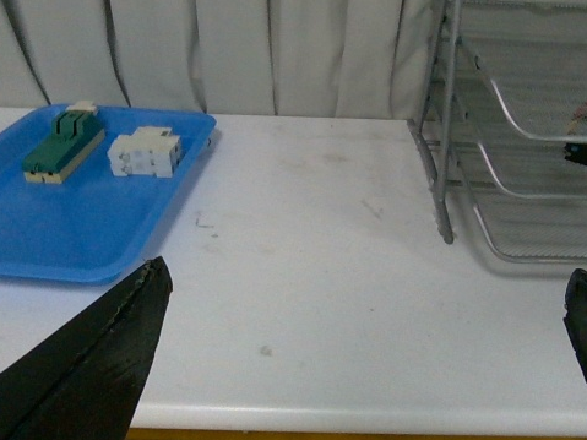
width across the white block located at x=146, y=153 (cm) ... 8.1
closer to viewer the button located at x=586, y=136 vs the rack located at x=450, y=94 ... button
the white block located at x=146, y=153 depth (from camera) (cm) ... 56.3
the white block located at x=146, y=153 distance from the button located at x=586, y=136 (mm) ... 445
